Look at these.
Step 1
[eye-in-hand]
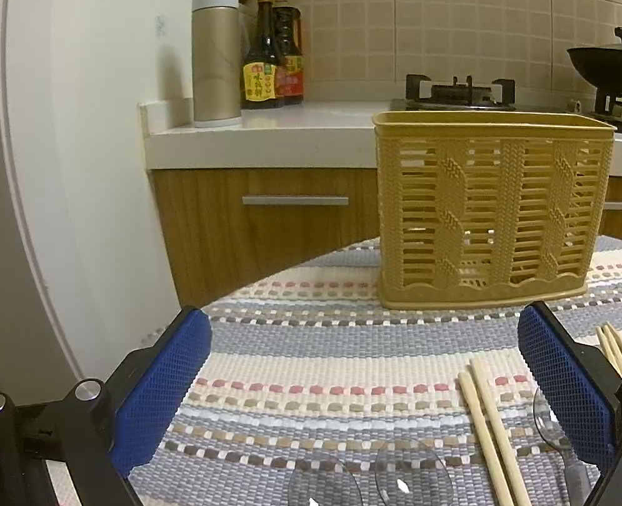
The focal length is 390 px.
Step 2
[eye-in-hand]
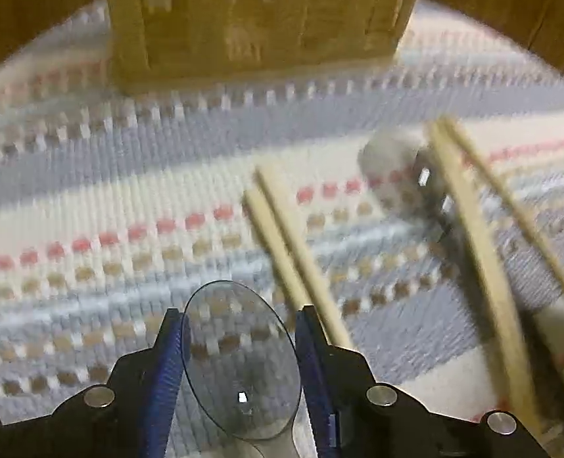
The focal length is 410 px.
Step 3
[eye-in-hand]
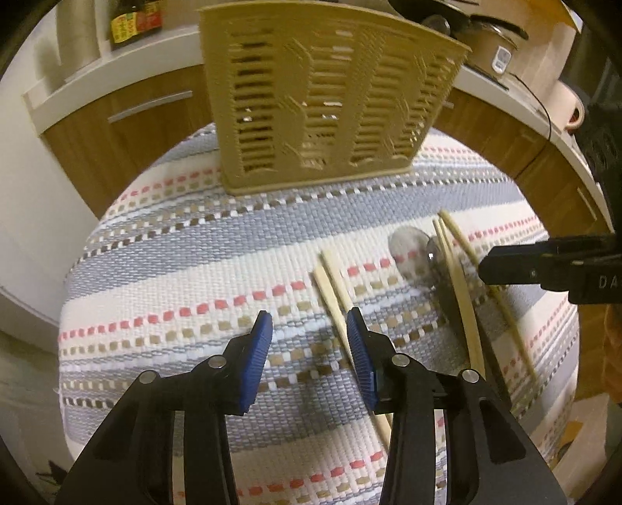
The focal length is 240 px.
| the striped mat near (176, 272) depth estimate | 14.8 cm |
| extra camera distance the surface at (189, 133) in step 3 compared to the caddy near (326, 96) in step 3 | 17.8 cm |
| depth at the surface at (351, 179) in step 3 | 19.9 cm |
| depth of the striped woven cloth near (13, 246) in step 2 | 15.1 cm |
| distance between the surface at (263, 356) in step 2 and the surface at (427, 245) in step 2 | 9.4 cm |
